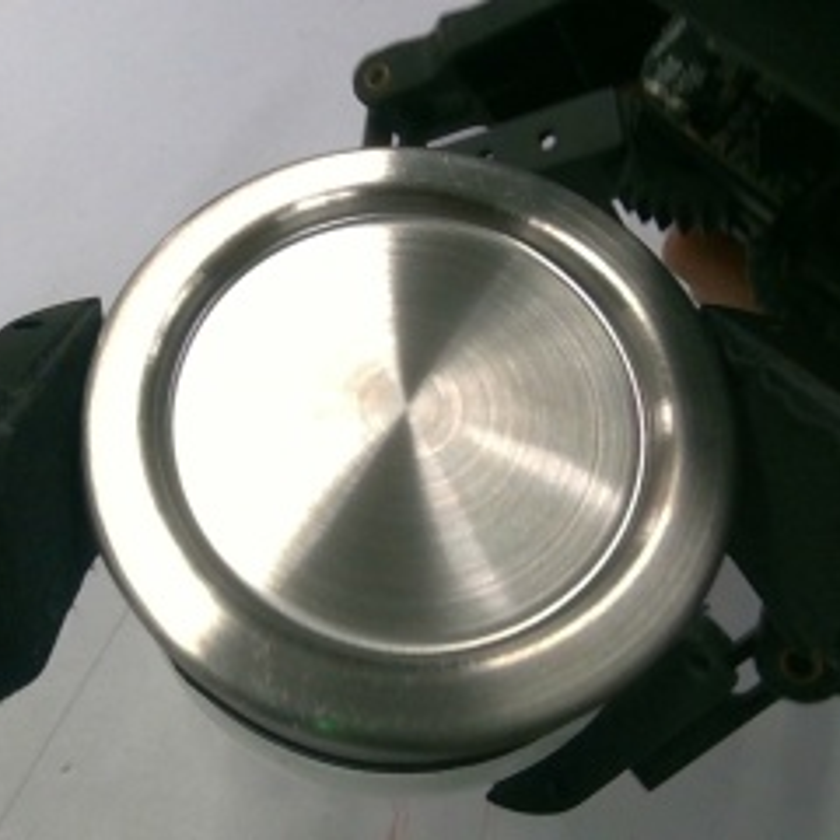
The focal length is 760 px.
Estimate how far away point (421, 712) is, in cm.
7.3
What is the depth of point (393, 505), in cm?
8.2
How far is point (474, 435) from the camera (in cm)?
8.4
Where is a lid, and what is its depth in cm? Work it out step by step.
Pixel: (404, 439)
Edges: (89, 460), (729, 460)
Size in pixels = 729 - 89 = 640 px
Actual size ≈ 7.0 cm
Distance from the camera = focal length · actual size / size in pixels = 760 · 7.0 / 640 = 8.3 cm
